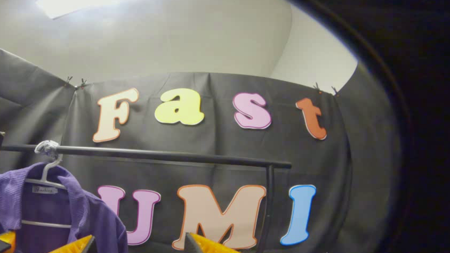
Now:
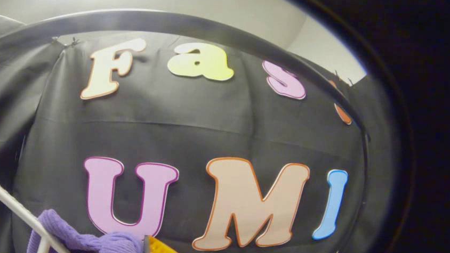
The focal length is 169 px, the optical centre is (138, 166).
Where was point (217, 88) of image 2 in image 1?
[190, 131]
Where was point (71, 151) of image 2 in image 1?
[88, 180]
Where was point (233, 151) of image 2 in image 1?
[198, 179]
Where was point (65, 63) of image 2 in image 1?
[78, 105]
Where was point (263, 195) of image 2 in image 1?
[222, 210]
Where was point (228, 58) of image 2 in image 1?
[201, 101]
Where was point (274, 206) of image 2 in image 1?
[233, 218]
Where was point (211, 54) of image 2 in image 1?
[188, 99]
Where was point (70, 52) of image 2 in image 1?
[80, 94]
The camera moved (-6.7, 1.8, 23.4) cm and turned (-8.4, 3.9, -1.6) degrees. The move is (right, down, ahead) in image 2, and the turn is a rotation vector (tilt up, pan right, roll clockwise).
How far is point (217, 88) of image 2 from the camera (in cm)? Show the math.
Match in image 1: (190, 131)
Lens distortion: too large to triangulate
Depth ≈ 44.8 cm
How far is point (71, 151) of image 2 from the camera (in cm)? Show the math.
Match in image 1: (88, 180)
Lens distortion: small
With the camera's turn undone = (88, 180) rotated by (8.4, -3.9, 1.6) degrees = (75, 154)
Shift in x = 75 − 71 = 4 px, too small to triangulate
Depth ≈ 55.9 cm
